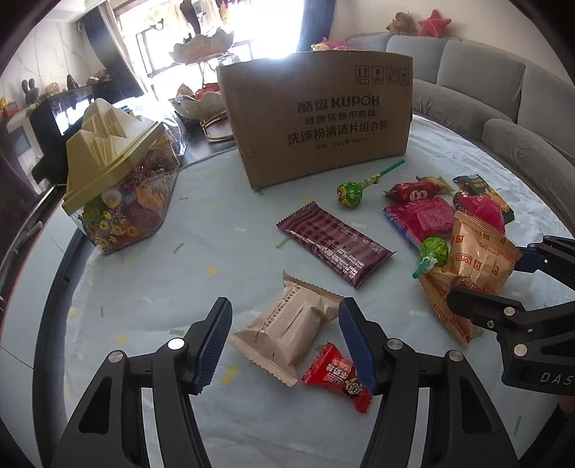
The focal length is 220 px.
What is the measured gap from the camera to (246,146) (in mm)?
210

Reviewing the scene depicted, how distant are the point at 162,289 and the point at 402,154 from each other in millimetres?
346

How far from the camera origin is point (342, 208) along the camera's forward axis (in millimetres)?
210

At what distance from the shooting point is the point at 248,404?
0.107 metres

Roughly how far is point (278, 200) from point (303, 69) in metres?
0.142

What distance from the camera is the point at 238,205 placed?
24.2 centimetres

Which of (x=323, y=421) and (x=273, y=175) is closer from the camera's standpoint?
(x=323, y=421)

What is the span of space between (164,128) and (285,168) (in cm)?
23.9

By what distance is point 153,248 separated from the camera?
218 millimetres

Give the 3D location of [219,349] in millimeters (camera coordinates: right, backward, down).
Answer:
(-30, -91, 48)

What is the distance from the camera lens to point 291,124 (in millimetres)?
204

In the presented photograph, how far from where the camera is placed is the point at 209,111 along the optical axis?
14.60 inches

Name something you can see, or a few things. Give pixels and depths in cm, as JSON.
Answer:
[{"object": "beige snack pack", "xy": [288, 324], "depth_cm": 11.4}, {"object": "pale blue tablecloth", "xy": [144, 288], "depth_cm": 18.1}, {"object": "maroon bar", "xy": [334, 248], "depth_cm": 16.9}, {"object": "gold mountain-shaped lid", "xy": [115, 180], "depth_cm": 17.2}, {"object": "small red candy", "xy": [338, 374], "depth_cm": 10.2}]

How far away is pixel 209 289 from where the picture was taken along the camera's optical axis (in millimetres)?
171

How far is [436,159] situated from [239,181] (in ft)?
0.953

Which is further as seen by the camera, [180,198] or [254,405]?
[180,198]

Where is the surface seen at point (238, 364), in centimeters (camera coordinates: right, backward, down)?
(-3.0, -12.7, 7.7)

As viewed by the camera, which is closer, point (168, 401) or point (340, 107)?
point (168, 401)
